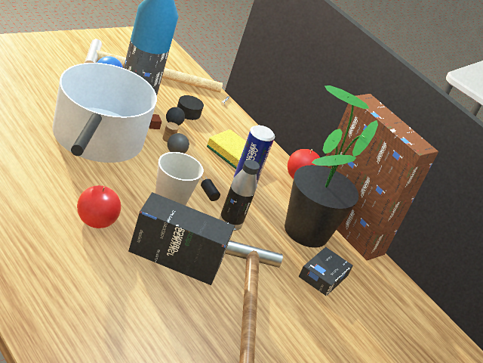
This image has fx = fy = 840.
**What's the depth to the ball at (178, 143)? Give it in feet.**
About 5.8 ft.

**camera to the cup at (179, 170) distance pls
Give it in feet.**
About 5.5 ft.

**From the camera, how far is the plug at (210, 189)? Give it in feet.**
About 5.6 ft.

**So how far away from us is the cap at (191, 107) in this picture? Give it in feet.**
About 6.3 ft.

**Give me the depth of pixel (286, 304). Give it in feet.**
About 5.0 ft.

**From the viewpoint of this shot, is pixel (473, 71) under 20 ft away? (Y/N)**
Y.

